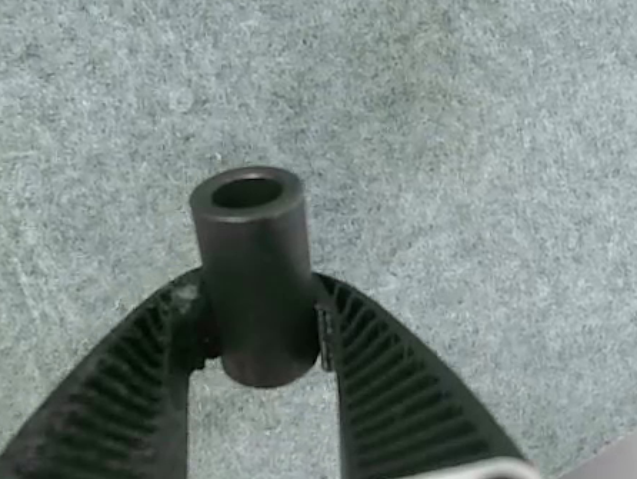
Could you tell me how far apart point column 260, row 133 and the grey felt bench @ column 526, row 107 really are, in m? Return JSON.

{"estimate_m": 0.134}

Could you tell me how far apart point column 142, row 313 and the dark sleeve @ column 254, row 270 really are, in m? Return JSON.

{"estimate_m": 0.022}

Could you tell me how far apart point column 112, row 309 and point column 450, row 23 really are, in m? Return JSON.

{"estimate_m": 0.195}

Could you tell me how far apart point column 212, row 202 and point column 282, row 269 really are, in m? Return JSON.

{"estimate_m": 0.018}

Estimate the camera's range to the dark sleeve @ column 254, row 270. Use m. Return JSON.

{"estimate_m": 0.117}

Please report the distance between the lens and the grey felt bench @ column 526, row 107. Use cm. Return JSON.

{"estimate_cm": 31.3}

